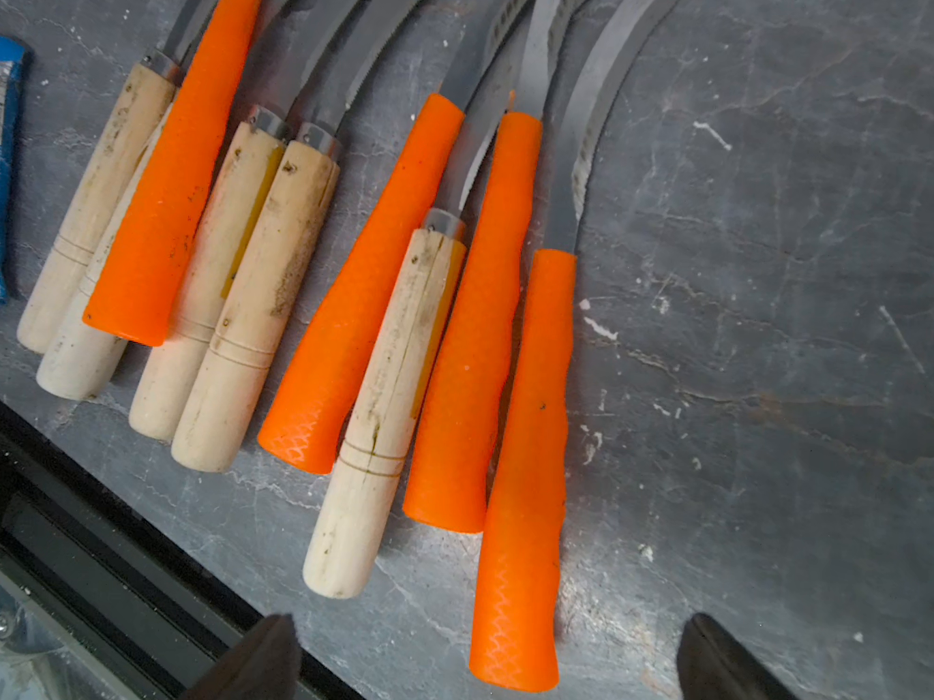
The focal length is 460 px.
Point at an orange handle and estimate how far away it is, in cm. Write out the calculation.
Location: (132, 300)
Edge pixels: (120, 336), (259, 6)
Span in pixels = √((259 - 120)² + (336 - 6)²) = 358 px
Actual span ≈ 13.5 cm
Distance from the camera = focal length · actual span / span in pixels = 460 · 13.5 / 358 = 17.3 cm
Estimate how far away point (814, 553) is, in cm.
15.6
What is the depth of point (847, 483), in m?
0.154
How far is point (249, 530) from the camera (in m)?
0.207
